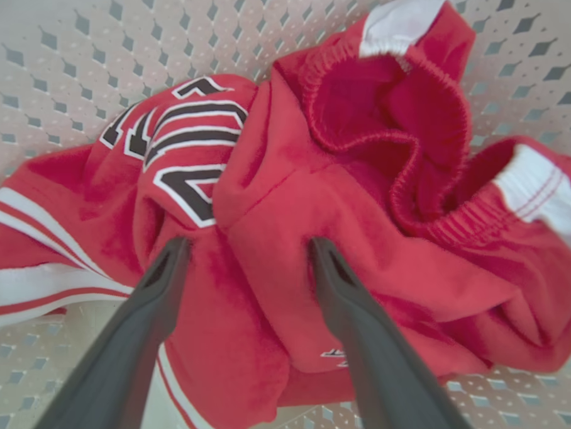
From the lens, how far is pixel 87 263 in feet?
0.409

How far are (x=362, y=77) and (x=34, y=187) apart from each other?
0.518 feet

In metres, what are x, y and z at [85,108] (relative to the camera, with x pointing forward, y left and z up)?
(0.131, 0.092, 0.049)

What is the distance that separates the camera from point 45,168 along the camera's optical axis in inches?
5.08

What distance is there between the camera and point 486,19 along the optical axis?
0.493ft

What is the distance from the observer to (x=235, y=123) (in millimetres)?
131

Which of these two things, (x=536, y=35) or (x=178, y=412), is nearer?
(x=178, y=412)

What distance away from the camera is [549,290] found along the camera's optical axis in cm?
13.3

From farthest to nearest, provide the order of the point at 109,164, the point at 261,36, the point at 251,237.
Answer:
1. the point at 261,36
2. the point at 109,164
3. the point at 251,237

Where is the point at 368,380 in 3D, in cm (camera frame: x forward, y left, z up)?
(6.4, -1.8, -3.5)

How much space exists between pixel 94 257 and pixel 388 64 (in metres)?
0.158

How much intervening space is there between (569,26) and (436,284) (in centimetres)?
12.3

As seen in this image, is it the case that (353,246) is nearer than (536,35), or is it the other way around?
(353,246)

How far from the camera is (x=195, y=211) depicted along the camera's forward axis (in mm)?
101

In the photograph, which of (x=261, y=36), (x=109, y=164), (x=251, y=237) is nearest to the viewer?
(x=251, y=237)

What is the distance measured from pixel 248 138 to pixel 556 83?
0.143m

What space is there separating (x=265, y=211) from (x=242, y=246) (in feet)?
0.046

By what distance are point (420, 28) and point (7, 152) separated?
197mm

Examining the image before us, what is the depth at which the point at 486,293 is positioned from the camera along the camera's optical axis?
118 mm

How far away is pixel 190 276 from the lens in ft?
0.329

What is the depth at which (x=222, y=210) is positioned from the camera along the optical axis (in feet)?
0.328

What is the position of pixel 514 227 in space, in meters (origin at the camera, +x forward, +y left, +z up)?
(0.124, -0.089, -0.005)

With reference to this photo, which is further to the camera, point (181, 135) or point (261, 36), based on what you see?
point (261, 36)
